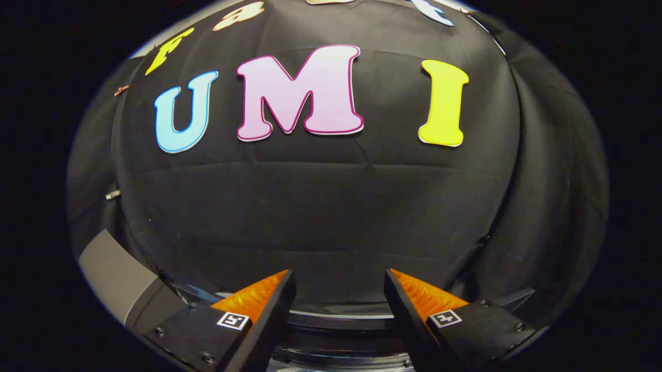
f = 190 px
[request] So which is further, the point at (213,147) or the point at (271,66)? Return JSON.
[reply] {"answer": "point at (213,147)"}
[request] So which is further, the point at (288,92) or the point at (318,238)? Return JSON.
[reply] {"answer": "point at (318,238)"}
[request] So which is further, the point at (431,108) or the point at (411,208)? Return JSON.
[reply] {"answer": "point at (411,208)"}
